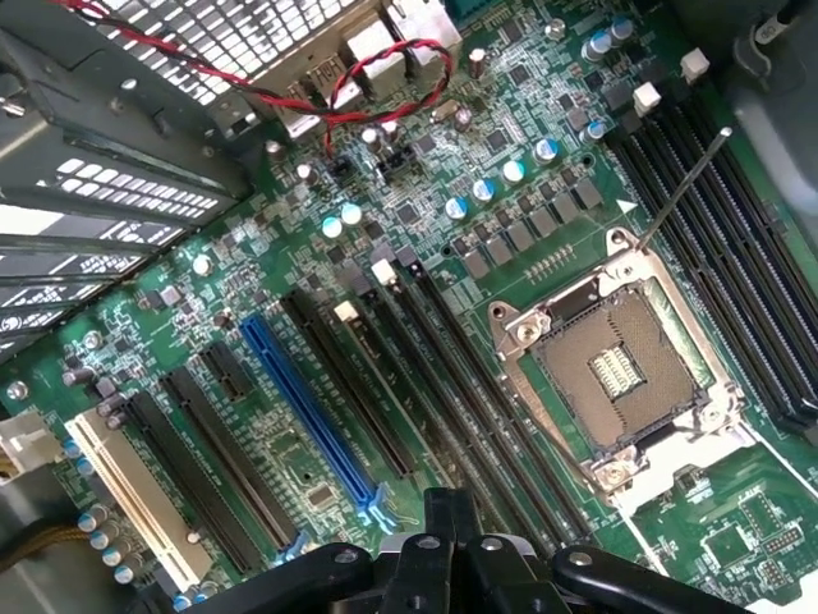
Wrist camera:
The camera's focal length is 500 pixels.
<question>Estimate the camera's range to the motherboard. No need to be exact. Tell me briefly.</question>
<answer>Looks like 20cm.</answer>
<question>Can the hand, opened 9cm, get around the square metal CPU socket? (Y/N)</question>
<answer>Y.</answer>
<question>Depth to the square metal CPU socket, please. No need to be exact. Answer in a sentence.</question>
<answer>I'd say 21cm.</answer>
